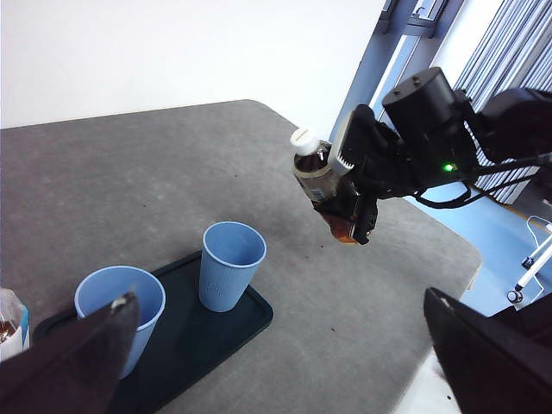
Query: how far in front of the tool tip is the tray at x=194, y=338, along the approach
Result: About 0.313 m.
Query: Across and up/down, how far is the tray at x=194, y=338 from where the TCP is pointing?
Result: Adjust 0.115 m to the left and 0.267 m down.
